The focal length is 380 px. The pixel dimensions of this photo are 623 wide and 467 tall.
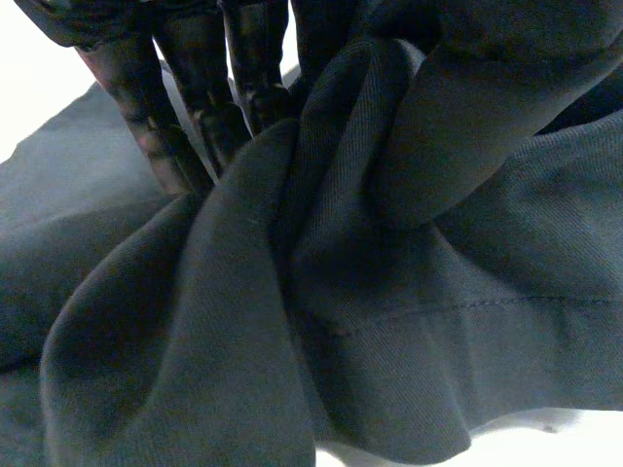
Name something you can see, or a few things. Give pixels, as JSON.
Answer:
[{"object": "cloth", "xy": [389, 322]}]

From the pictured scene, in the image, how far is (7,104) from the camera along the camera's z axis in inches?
21.06

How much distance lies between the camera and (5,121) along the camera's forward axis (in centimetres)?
54.0

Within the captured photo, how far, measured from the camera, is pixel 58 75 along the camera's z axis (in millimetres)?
553
